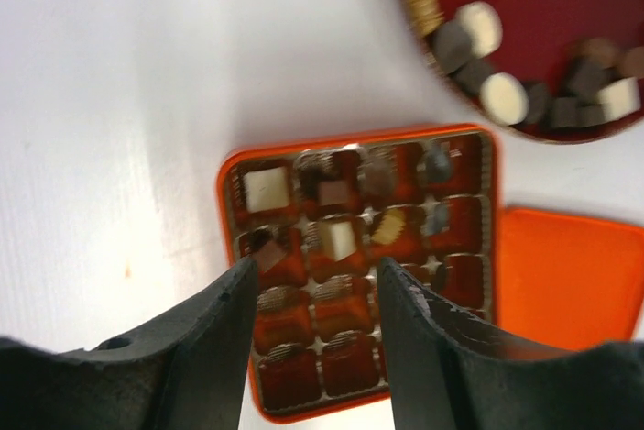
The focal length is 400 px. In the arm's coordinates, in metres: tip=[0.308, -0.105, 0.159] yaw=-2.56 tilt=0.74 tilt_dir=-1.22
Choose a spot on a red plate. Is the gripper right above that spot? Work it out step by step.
Red plate: pixel (551, 19)
Spot straight below the gripper: (280, 212)
Offset right in the picture: about 0.212 m
Offset up in the picture: about 0.138 m
Picture right, in the arm's axes = (cos(yaw), sin(yaw)) = (cos(-2.56), sin(-2.56)) = (-0.836, -0.549)
Picture up, in the arm's axes = (-sin(yaw), cos(yaw)) = (0.549, -0.836)
Move = offset right * picture right + offset up * picture up = 0.212 * (-0.836, -0.549) + 0.138 * (0.549, -0.836) = (-0.101, -0.232) m
Target = tip + move = (0.308, -0.105) + (-0.101, -0.232) = (0.207, -0.337) m
Length of the move = sqrt((-0.101)^2 + (-0.232)^2) = 0.253 m
Lined up (within 0.02 m)? 0.253 >= 0.02, so no
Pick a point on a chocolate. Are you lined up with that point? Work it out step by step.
Chocolate: pixel (451, 47)
Spot straight below the gripper: (280, 212)
Offset right in the picture: about 0.119 m
Offset up in the picture: about 0.111 m
Picture right, in the arm's axes = (cos(yaw), sin(yaw)) = (cos(-2.56), sin(-2.56)) = (-0.836, -0.549)
Picture up, in the arm's axes = (-sin(yaw), cos(yaw)) = (0.549, -0.836)
Move = offset right * picture right + offset up * picture up = 0.119 * (-0.836, -0.549) + 0.111 * (0.549, -0.836) = (-0.039, -0.158) m
Target = tip + move = (0.308, -0.105) + (-0.039, -0.158) = (0.269, -0.263) m
Length of the move = sqrt((-0.039)^2 + (-0.158)^2) = 0.163 m
Lined up (within 0.02 m)? 0.163 >= 0.02, so no
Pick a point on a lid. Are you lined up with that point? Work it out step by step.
Lid: pixel (575, 260)
Spot straight below the gripper: (280, 212)
Offset right in the picture: about 0.272 m
Offset up in the picture: about -0.060 m
Picture right, in the arm's axes = (cos(yaw), sin(yaw)) = (cos(-2.56), sin(-2.56)) = (-0.836, -0.549)
Picture up, in the arm's axes = (-sin(yaw), cos(yaw)) = (0.549, -0.836)
Move = offset right * picture right + offset up * picture up = 0.272 * (-0.836, -0.549) + (-0.060) * (0.549, -0.836) = (-0.260, -0.099) m
Target = tip + move = (0.308, -0.105) + (-0.260, -0.099) = (0.048, -0.204) m
Length of the move = sqrt((-0.260)^2 + (-0.099)^2) = 0.278 m
Lined up (within 0.02 m)? 0.278 >= 0.02, so no
